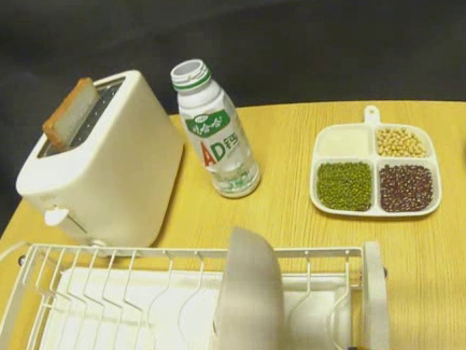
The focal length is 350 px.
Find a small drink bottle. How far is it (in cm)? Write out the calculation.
Position in the image: (216, 130)
Opposite edges: (189, 138), (239, 118)
Span in pixels = √((239 - 189)² + (138 - 118)²) = 54 px
Real span ≈ 5.6 cm
Depth = focal length · real span / span in pixels = 350 · 5.6 / 54 = 36.3 cm
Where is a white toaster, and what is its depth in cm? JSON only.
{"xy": [104, 161], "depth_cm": 31.7}
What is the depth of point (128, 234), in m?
0.366
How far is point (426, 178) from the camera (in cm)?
38.2
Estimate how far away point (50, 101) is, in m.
0.581
